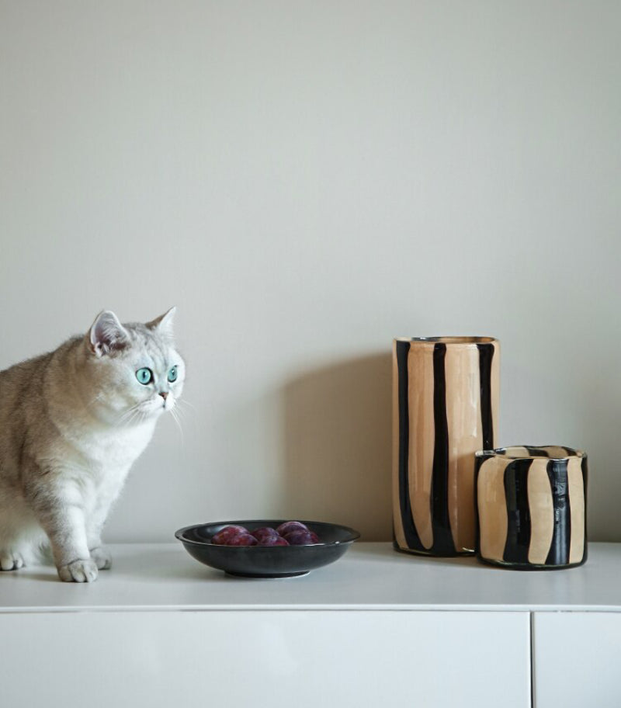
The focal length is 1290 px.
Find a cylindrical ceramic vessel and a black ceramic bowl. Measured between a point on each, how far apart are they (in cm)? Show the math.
Cylindrical ceramic vessel: at (441, 438), depth: about 153.2 cm
Black ceramic bowl: at (266, 553), depth: about 139.6 cm
Offset across the image: about 23.3 cm
Depth offset = 153.2 - 139.6 = 13.6 cm
Total distance = sqrt(offset across the image^2 + depth offset^2) = sqrt(23.3^2 + 13.6^2) = 27.0 cm
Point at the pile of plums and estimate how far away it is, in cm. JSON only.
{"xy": [266, 536], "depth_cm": 143.9}
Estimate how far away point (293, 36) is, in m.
1.65
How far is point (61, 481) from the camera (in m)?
1.47
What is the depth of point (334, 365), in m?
1.67
